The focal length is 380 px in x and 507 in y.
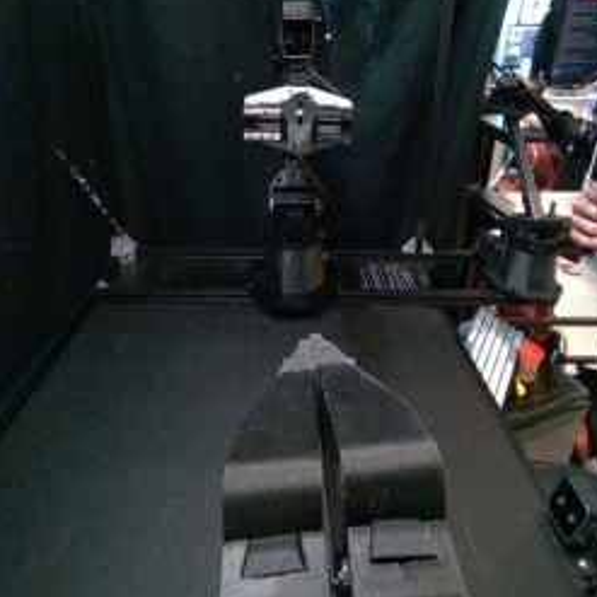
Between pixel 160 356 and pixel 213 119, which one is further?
pixel 213 119

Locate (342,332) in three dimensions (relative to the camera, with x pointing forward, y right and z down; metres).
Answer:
(0.747, 0.086, 0.050)

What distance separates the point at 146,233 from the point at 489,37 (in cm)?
92.3

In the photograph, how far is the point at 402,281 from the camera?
3.026 feet

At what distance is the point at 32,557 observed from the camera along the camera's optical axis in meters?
0.42

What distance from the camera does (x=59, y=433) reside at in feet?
1.78

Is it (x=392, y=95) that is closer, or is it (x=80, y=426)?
(x=80, y=426)

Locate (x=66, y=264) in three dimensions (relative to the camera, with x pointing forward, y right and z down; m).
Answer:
(0.786, -0.483, -0.053)

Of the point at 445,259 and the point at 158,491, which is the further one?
the point at 445,259

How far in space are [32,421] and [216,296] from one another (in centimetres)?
36.8

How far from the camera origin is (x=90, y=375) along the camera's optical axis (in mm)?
637

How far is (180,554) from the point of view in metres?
0.42

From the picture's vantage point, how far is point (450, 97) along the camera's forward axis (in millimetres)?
934

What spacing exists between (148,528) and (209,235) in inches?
26.99

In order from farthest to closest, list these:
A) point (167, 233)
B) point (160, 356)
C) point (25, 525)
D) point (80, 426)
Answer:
point (167, 233) > point (160, 356) > point (80, 426) > point (25, 525)

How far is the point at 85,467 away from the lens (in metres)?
0.50

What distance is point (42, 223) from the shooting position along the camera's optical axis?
71.2 centimetres

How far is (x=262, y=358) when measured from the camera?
2.236ft

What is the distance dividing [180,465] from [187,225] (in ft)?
2.04

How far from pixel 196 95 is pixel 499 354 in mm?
899

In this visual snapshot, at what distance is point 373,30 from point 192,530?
848 mm

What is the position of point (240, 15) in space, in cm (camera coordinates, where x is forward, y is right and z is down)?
(85.9, -13.2, -48.4)

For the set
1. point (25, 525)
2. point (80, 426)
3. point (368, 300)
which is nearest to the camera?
point (25, 525)
